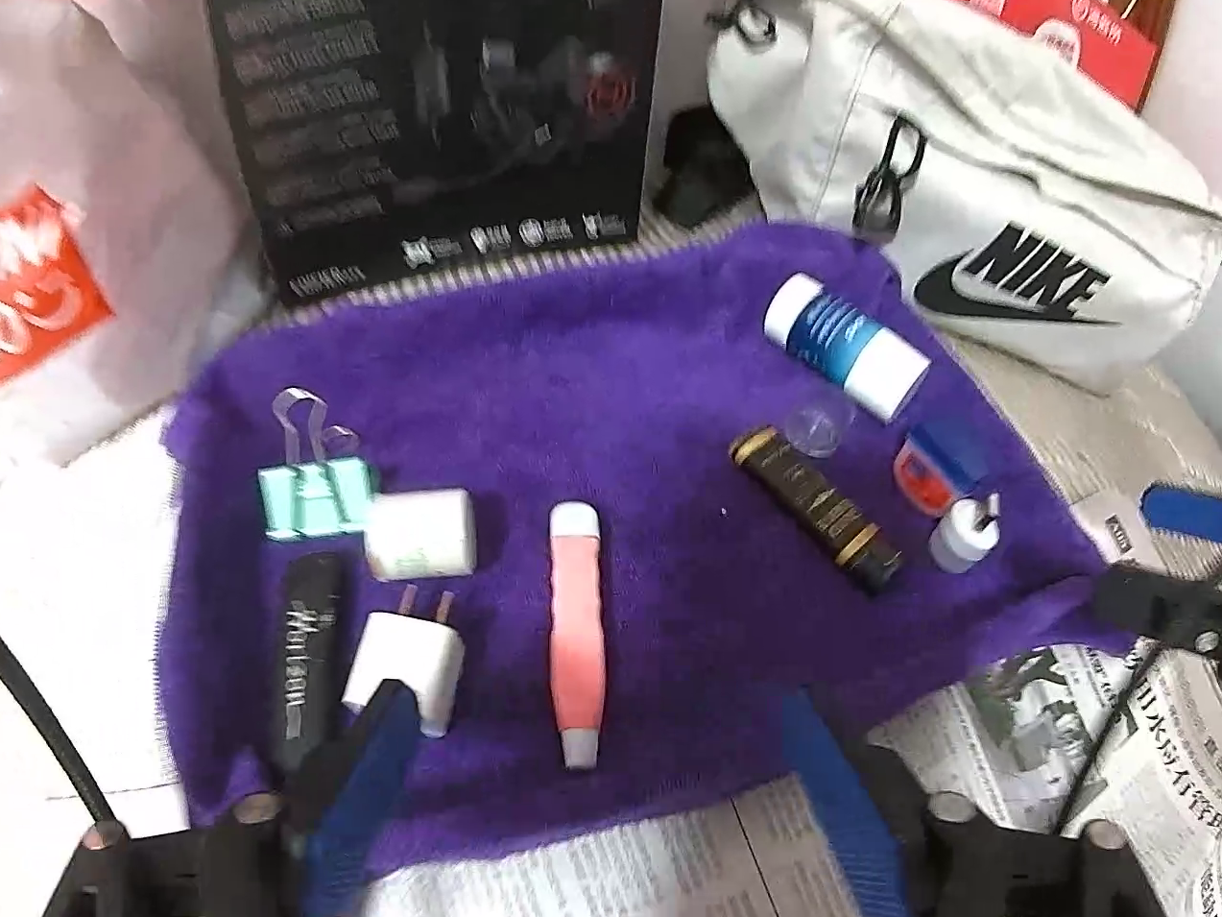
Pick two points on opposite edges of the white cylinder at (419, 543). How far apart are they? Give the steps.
Actual size ≈ 2.7 cm
Edge pixels: (416, 492), (422, 577)
Size in the image = √((422 - 416)² + (577 - 492)²) = 85 px
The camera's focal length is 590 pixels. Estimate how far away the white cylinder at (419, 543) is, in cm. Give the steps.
Depth = focal length · actual size / size in the image = 590 · 2.7 / 85 = 18.7 cm
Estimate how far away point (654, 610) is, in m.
0.20
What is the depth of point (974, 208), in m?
0.22
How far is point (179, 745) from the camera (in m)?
0.13
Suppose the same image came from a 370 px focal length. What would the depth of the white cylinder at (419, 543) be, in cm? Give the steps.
Depth = focal length · actual size / size in the image = 370 · 2.7 / 85 = 11.8 cm
